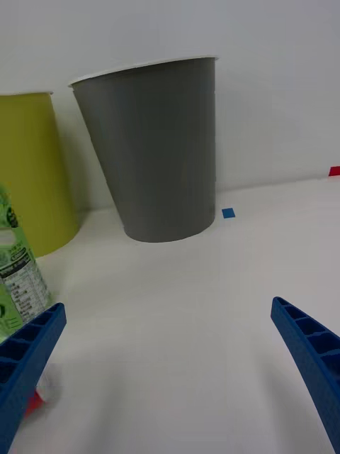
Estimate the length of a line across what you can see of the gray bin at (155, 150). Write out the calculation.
Physical span ≈ 22.5 cm
Edges: (141, 64), (172, 241)
Span in pixels = sqrt((172 - 141)^2 + (241 - 64)^2) = 180 px
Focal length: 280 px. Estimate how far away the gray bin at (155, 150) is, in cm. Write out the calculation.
Distance from the camera = focal length * physical span / span in pixels = 280 * 22.5 / 180 = 35.0 cm
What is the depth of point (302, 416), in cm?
17.6
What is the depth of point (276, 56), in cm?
44.2
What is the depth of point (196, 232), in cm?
41.4
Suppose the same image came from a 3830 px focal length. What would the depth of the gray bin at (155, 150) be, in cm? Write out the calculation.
Distance from the camera = focal length * physical span / span in pixels = 3830 * 22.5 / 180 = 478.8 cm
